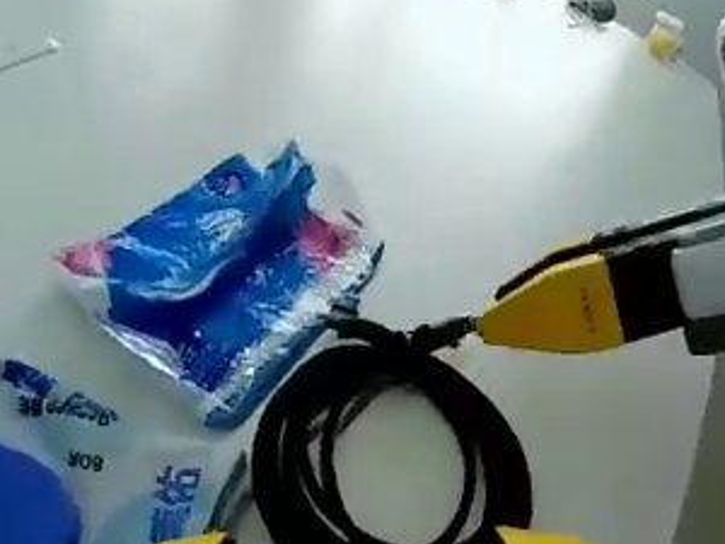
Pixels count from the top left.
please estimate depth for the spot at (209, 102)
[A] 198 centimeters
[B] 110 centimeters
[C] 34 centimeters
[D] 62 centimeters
C
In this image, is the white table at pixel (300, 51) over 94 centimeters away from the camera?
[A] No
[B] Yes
A
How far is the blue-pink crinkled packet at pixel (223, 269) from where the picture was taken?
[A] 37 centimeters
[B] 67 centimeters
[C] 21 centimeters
C
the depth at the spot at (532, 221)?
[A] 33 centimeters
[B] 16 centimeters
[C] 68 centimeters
A
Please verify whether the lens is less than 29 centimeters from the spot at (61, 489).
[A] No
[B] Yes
B
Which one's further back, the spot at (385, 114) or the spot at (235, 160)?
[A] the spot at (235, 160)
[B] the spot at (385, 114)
B
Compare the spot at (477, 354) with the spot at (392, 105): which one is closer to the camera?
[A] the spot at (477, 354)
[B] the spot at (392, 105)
A
